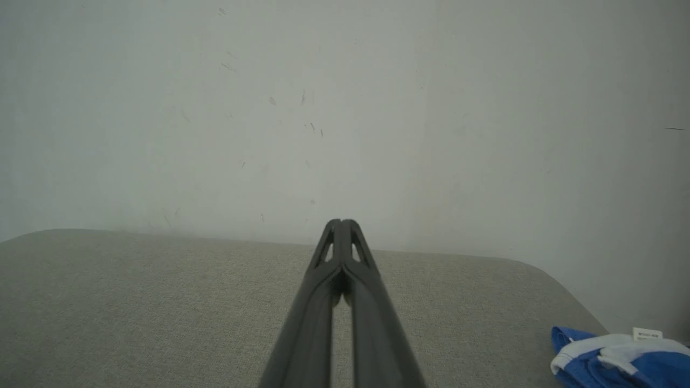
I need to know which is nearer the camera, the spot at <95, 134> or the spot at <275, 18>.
spot at <275, 18>
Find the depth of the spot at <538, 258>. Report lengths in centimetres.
55
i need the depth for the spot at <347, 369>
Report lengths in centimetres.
25
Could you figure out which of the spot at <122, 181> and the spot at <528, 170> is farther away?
spot at <122, 181>
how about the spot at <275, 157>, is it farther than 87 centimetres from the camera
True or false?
false
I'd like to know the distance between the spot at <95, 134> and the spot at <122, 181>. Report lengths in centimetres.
12
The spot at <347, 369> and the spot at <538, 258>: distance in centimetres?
50
